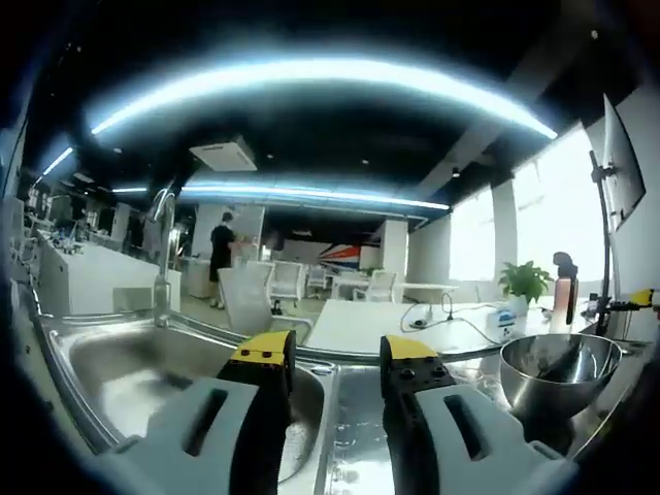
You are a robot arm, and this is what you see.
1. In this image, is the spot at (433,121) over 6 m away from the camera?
no
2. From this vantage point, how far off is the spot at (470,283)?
That's 3.81 m.
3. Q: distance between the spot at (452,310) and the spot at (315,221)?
roughly 4.65 m
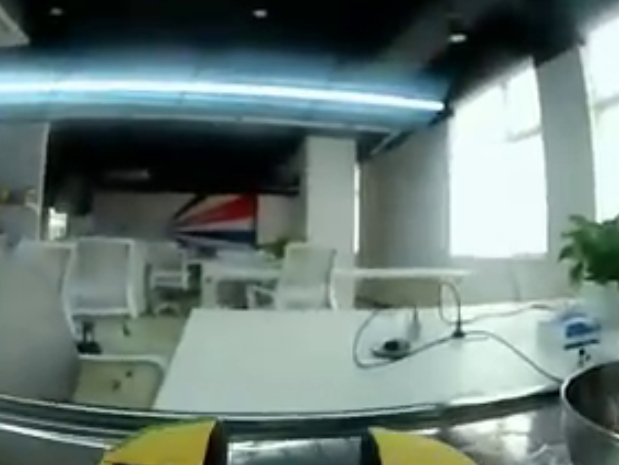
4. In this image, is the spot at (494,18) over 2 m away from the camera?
yes
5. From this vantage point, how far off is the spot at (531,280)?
That's 3.88 m.
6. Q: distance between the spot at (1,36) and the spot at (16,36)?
roughly 0.13 m
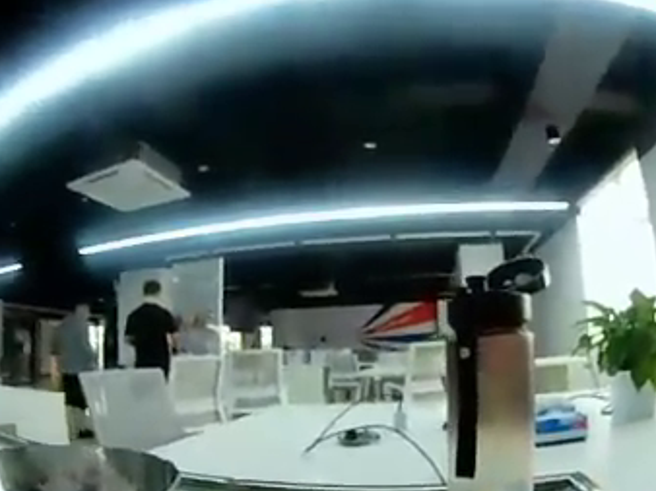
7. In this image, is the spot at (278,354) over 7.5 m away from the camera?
no
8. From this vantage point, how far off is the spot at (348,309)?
That's 5.37 m.
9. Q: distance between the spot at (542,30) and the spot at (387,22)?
roughly 1.03 m
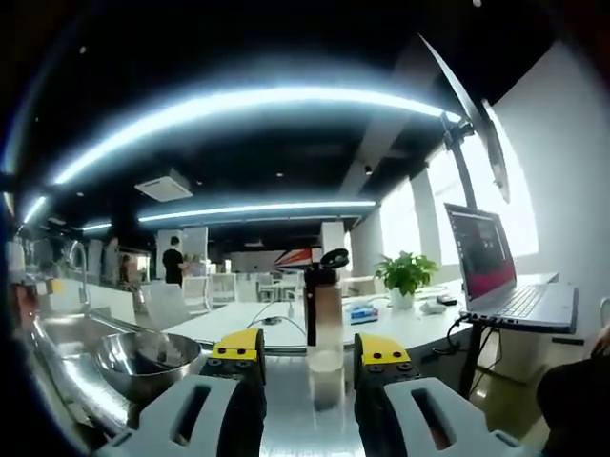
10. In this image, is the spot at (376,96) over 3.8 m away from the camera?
no
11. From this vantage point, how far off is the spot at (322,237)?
That's 6.05 m.
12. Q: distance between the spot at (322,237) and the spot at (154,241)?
roughly 4.93 m
